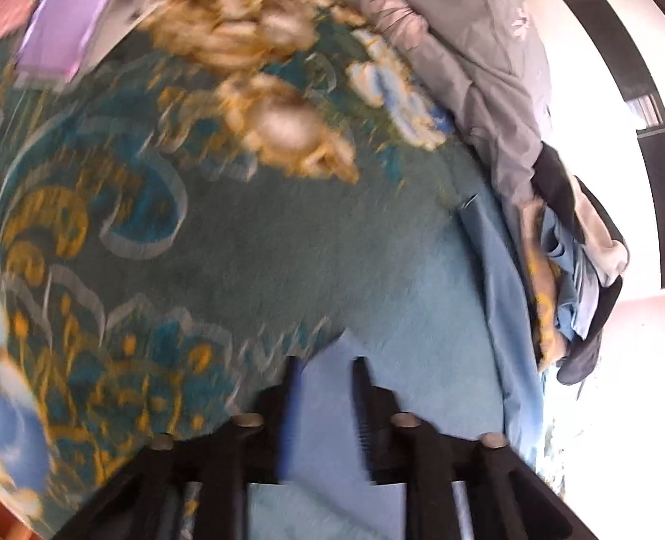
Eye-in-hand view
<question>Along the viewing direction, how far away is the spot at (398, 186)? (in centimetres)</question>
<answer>26.3 centimetres.</answer>
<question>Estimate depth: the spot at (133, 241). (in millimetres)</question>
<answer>139 millimetres.</answer>
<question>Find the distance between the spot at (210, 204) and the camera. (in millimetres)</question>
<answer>167 millimetres.</answer>
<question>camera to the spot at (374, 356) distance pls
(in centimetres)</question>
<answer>22.1 centimetres.</answer>
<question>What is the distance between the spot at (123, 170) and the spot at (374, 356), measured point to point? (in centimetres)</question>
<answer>22.2 centimetres.</answer>
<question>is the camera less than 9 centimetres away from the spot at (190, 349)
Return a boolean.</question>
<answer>False</answer>
